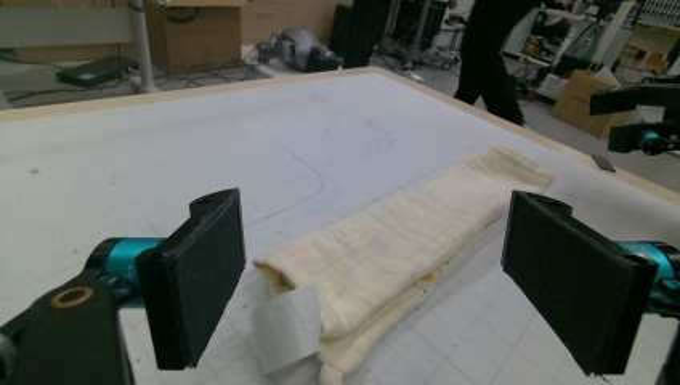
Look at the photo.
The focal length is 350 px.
the spot at pixel (113, 74) range from camera = 191.2 centimetres
deeper object, the spot at pixel (374, 262) vs the white tag at (286, 326) = The spot at pixel (374, 262)
distance from camera to the spot at pixel (555, 133) = 261.7 centimetres
